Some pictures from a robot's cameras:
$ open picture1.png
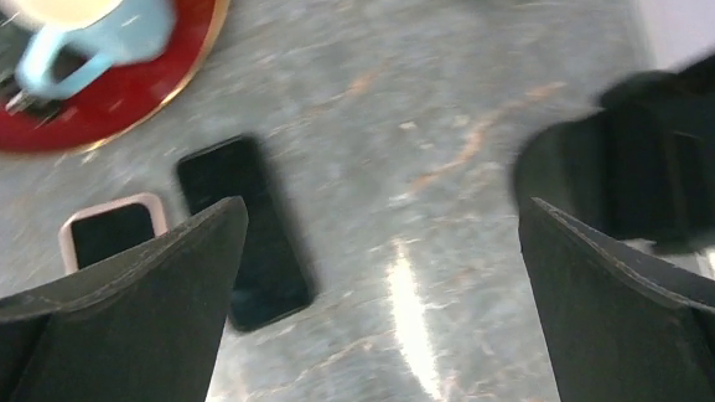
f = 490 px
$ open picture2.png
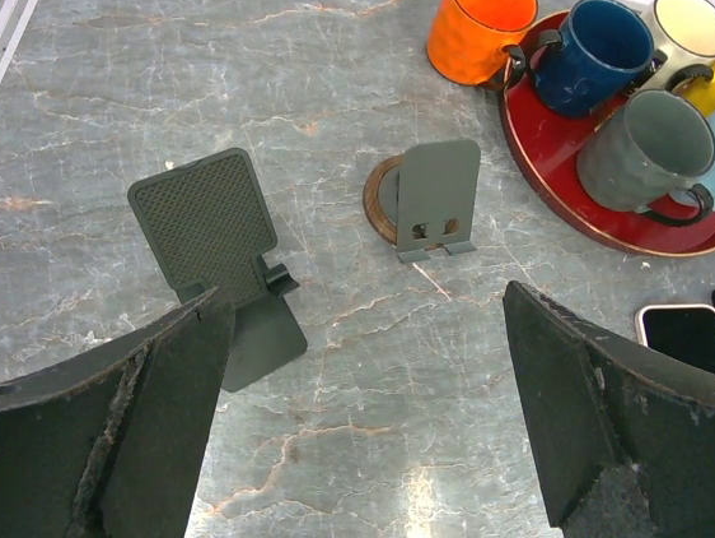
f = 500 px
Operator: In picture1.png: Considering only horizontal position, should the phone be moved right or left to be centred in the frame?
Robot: right
